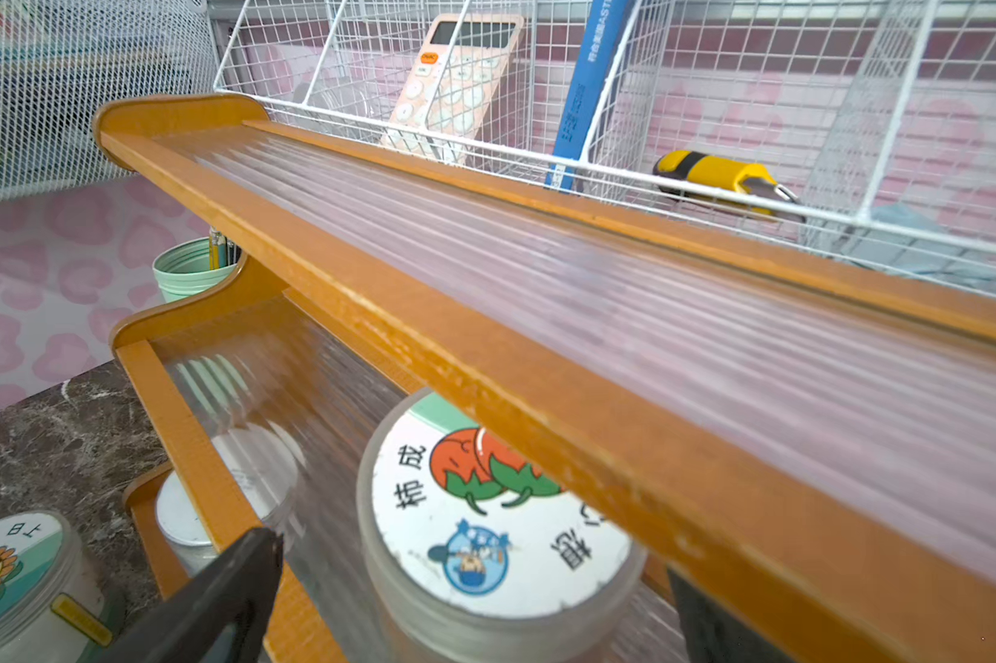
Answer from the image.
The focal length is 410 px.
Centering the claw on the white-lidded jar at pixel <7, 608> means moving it 26 centimetres to the left and 15 centimetres down.
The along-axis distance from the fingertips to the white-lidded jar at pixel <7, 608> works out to 7 centimetres.
